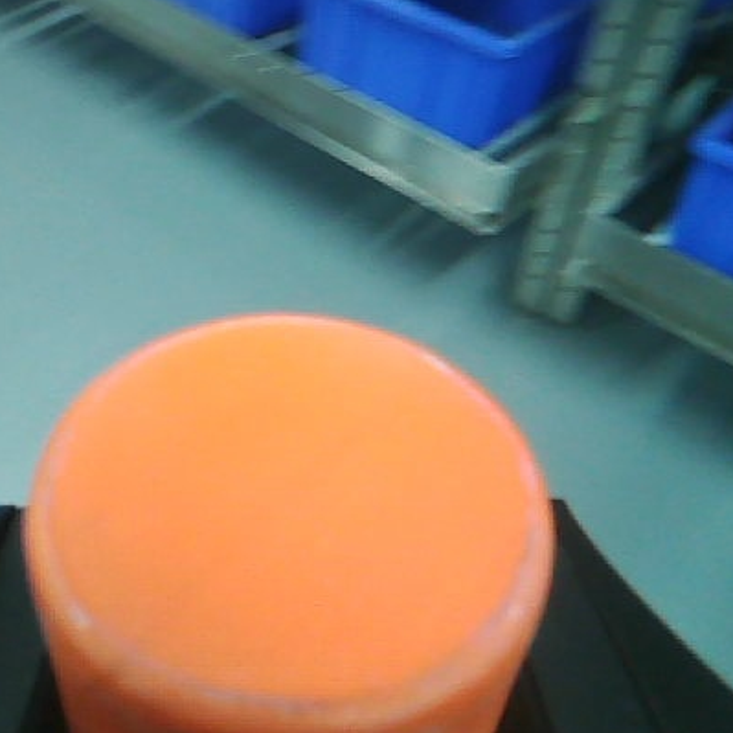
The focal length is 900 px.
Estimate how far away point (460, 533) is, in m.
0.086
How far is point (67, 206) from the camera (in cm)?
168.5
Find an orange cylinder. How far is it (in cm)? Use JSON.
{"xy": [289, 511], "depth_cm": 8.9}
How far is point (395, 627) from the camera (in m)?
0.080
